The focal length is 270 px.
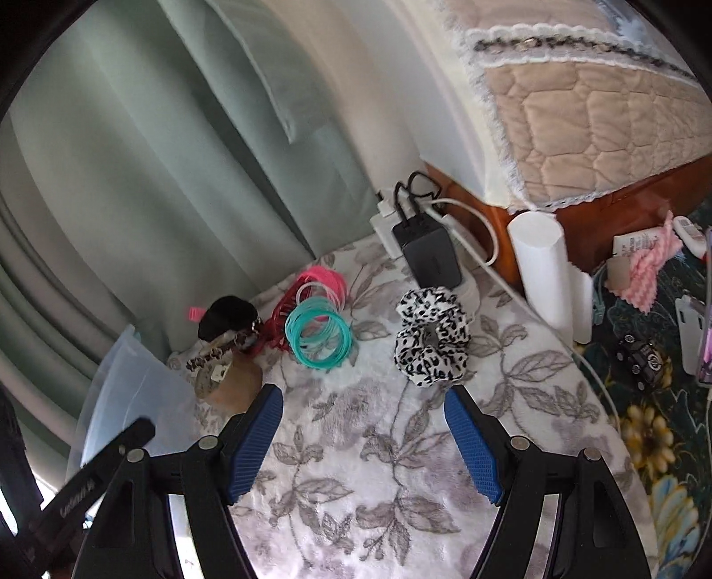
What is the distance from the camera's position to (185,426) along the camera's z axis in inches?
13.16

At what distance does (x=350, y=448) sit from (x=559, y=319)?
0.712 feet

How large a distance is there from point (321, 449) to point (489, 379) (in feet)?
0.53

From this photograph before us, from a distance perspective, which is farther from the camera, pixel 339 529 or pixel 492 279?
pixel 492 279

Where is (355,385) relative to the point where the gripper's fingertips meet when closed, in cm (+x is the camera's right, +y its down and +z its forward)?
(-0.6, 3.4, 13.4)

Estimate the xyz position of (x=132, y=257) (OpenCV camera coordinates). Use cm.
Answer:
(-37.7, -9.2, 33.1)

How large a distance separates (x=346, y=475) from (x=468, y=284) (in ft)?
0.67

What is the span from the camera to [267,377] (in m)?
0.33

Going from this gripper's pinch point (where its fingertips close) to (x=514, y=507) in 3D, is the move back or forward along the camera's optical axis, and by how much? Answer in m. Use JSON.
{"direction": "back", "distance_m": 0.086}

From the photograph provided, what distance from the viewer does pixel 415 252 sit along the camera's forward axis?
214 millimetres

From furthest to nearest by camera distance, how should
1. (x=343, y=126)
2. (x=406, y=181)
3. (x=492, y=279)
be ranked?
1. (x=406, y=181)
2. (x=343, y=126)
3. (x=492, y=279)

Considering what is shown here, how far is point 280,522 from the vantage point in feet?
0.64

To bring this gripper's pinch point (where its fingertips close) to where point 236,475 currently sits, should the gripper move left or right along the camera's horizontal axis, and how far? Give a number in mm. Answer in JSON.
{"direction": "left", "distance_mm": 36}

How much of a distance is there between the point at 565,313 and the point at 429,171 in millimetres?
246

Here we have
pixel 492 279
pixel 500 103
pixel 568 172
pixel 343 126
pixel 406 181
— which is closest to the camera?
pixel 500 103

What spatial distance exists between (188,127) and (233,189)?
111 mm

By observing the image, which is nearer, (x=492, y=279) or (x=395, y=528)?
(x=395, y=528)

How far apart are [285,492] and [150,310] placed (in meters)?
0.43

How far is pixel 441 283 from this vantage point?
0.24 m

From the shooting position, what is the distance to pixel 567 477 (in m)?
0.05

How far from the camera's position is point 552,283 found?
17.2cm

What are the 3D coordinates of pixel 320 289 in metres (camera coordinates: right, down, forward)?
(-0.051, -0.031, 0.349)

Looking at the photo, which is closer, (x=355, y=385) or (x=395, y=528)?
(x=395, y=528)

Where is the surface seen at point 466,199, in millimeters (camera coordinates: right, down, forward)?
(108, -115, 245)

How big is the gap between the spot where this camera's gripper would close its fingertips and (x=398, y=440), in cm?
10.5

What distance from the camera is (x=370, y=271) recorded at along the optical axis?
368 millimetres

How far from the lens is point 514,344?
0.678ft
